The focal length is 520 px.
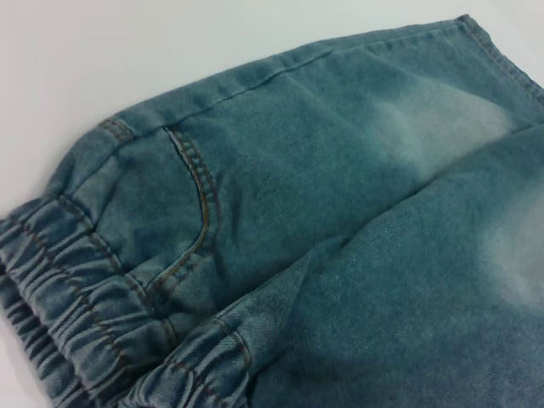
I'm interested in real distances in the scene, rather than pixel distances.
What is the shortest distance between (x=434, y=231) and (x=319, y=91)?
124 mm

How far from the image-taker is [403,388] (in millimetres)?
242

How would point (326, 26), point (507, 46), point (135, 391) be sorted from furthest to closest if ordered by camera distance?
point (507, 46), point (326, 26), point (135, 391)

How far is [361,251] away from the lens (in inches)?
10.16

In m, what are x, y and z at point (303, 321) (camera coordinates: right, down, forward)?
(0.017, 0.052, 0.234)

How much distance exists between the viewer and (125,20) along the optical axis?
33.0 cm

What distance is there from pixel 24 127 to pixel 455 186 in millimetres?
238

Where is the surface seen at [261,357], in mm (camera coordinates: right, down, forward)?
(-2, 64, 220)

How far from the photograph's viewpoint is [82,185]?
0.781 feet

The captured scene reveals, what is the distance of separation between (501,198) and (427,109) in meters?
0.09

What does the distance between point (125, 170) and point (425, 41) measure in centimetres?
30.4

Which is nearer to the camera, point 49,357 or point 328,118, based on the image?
point 49,357

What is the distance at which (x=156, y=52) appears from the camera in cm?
32.2

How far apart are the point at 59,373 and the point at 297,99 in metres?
0.21

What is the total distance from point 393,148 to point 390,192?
0.04 m

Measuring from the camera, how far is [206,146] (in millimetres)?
282

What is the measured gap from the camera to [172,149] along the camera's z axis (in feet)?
0.89

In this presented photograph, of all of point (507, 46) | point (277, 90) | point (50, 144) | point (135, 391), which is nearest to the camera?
point (135, 391)

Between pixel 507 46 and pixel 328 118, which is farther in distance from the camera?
pixel 507 46

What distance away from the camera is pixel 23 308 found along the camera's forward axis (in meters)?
0.21

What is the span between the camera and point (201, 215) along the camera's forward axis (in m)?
0.26

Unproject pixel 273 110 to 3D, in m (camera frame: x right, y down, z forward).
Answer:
(0.004, -0.060, 0.321)

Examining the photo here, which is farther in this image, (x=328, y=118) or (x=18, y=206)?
(x=328, y=118)
